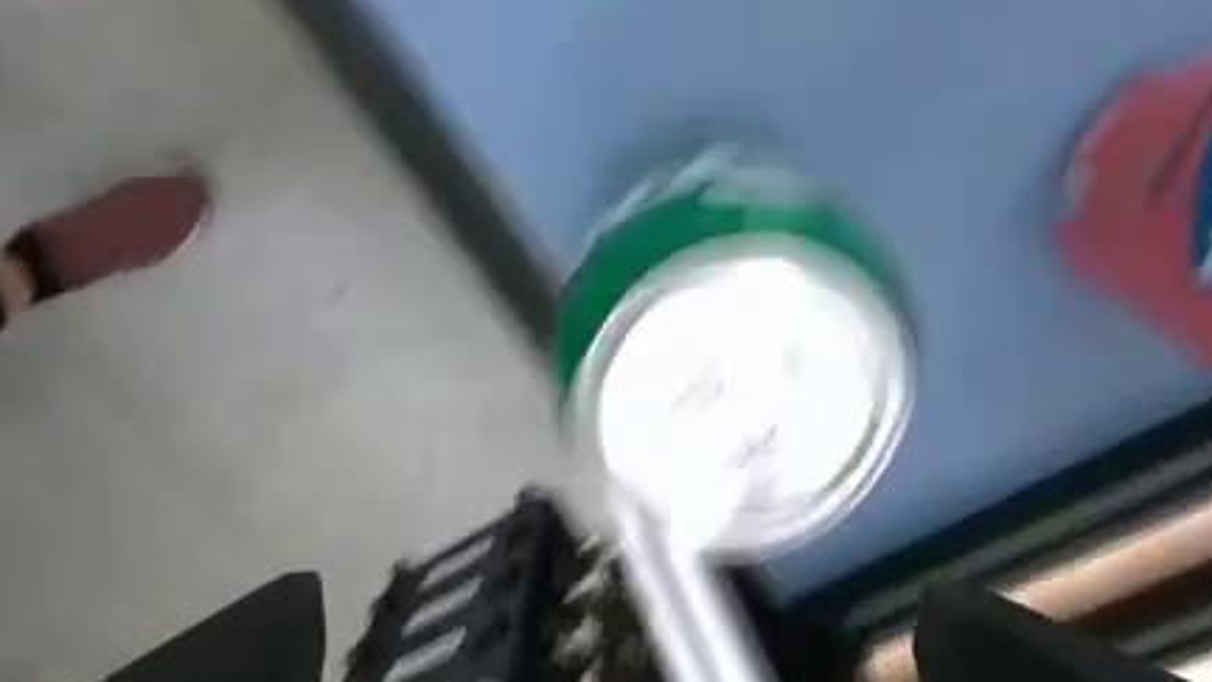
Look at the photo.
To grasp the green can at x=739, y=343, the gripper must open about 6.6 centimetres.
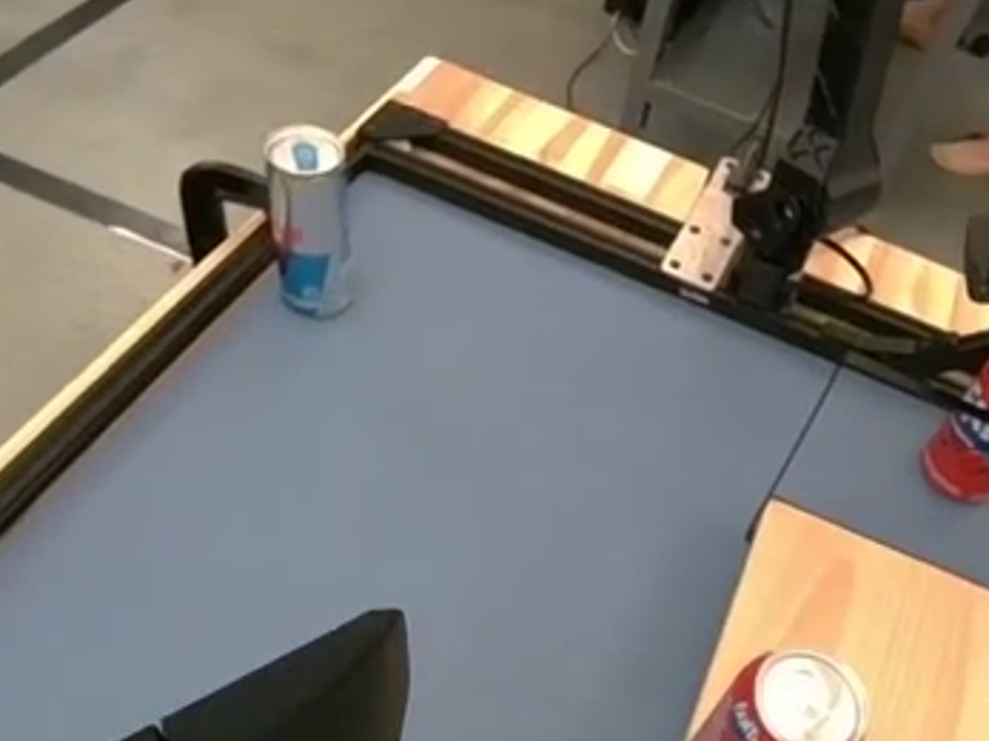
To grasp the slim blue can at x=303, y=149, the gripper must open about 5.2 centimetres.
